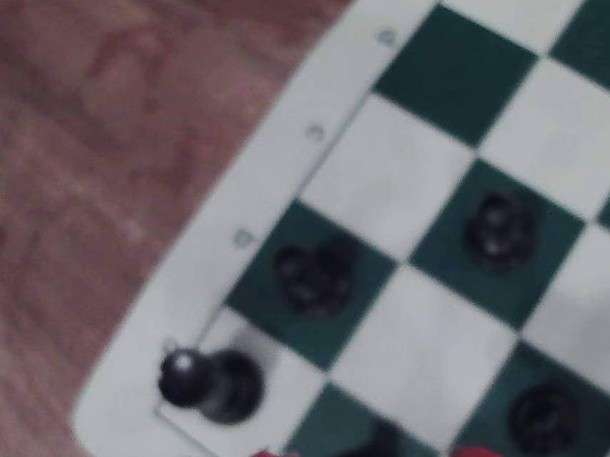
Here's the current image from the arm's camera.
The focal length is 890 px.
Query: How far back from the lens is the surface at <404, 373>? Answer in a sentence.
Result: The distance between the lens and the surface at <404, 373> is 0.225 metres.
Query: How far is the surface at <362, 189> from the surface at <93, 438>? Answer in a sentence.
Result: The segment joining the surface at <362, 189> and the surface at <93, 438> has a length of 0.104 metres.
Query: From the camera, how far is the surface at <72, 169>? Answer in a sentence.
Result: The surface at <72, 169> is at a depth of 0.259 metres.
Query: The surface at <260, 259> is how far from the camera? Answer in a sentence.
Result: From the lens, the surface at <260, 259> is about 0.240 metres away.
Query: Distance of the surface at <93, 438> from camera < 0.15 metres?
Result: no
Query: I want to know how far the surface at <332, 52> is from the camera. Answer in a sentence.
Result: From the viewpoint of this photo, the surface at <332, 52> is 0.247 metres away.
